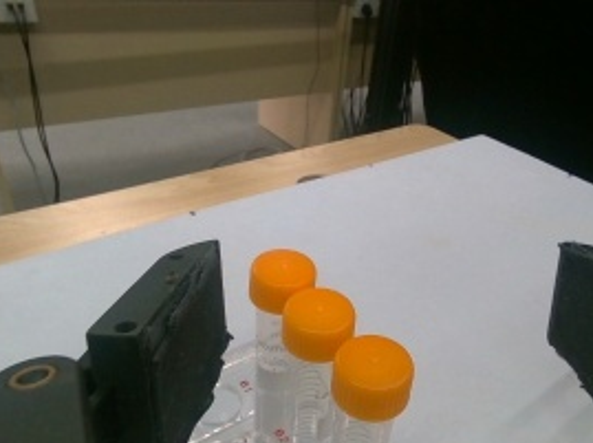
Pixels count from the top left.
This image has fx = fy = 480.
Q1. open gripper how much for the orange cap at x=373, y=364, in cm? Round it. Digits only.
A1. 2

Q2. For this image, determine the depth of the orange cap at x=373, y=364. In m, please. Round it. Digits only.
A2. 0.12

